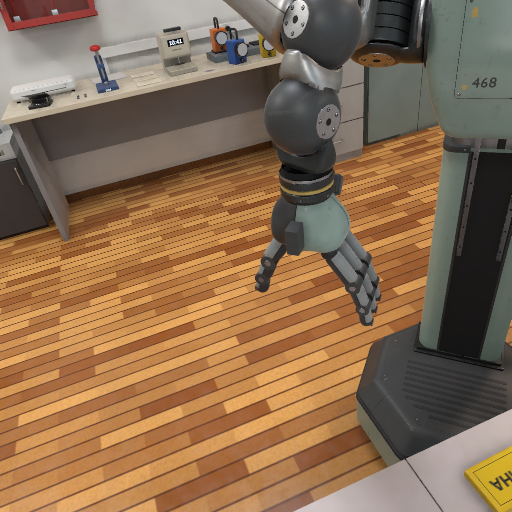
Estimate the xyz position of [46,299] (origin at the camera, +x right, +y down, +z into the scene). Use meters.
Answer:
(-1.103, 0.229, 2.267)

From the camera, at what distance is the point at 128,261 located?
245.9 centimetres

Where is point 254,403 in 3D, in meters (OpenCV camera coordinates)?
(-0.006, 0.542, 1.582)

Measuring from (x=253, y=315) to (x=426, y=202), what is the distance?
131.8cm

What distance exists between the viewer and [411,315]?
1.834 meters

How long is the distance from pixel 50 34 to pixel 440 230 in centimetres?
266.6

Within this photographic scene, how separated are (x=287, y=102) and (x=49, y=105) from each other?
235.6 centimetres

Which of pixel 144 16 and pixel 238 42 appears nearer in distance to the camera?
pixel 238 42

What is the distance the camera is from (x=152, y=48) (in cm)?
288.7

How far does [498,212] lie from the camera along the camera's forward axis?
3.302 feet

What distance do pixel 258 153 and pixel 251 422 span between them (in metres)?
2.432

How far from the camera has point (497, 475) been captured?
552mm

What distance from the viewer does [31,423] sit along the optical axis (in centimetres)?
164.0

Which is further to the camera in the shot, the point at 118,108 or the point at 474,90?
the point at 118,108

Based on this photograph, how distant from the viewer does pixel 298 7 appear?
0.377 m

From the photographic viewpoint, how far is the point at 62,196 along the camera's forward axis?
3.033 metres

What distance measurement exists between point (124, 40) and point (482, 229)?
2.621 meters

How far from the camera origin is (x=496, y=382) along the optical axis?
1.232 metres

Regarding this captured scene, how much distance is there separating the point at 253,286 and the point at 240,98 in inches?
67.09

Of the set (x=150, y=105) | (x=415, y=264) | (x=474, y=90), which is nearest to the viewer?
(x=474, y=90)

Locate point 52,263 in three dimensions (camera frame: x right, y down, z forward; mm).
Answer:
(-1204, 44, 2548)

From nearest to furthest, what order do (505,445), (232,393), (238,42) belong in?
(505,445)
(232,393)
(238,42)

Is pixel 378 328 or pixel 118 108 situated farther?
pixel 118 108
